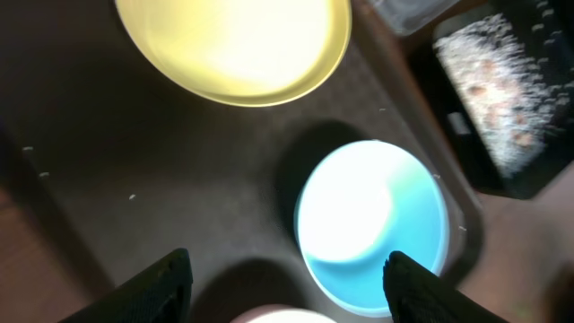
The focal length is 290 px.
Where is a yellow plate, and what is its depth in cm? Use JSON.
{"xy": [234, 45], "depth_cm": 23.9}
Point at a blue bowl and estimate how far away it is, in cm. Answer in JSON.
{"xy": [372, 223], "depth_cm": 25.4}
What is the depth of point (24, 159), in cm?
18.8
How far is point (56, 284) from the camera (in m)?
0.185
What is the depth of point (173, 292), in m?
0.081
